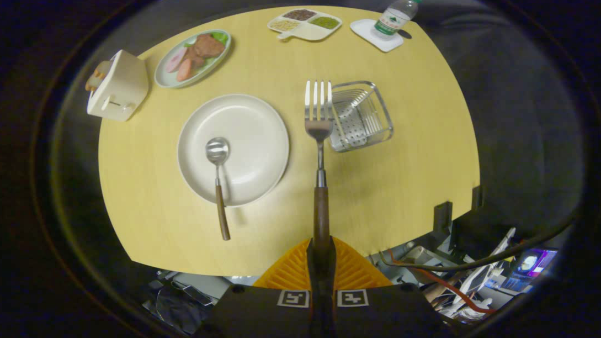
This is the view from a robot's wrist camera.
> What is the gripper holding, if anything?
It appears to be holding a fork with a dark brown handle.
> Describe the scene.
A wide-angle view looks down on a light yellow wooden table set with dishes, cutlery, a clear basket and a bottle. A gripper with black and orange parts reaches in from the bottom edge. Cables and other clutter are visible on the floor beyond the table.
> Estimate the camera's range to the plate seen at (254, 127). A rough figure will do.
299 mm
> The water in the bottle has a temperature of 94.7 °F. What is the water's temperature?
94.7 °F
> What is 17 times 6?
102
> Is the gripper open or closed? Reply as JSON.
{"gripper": "closed"}
